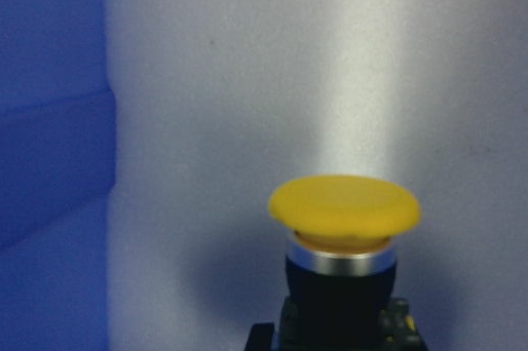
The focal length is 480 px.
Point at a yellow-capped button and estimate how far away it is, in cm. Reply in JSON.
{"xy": [333, 210], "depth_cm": 13.3}
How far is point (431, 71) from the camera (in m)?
0.161
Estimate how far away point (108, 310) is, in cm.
18.9
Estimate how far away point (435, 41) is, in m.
0.159
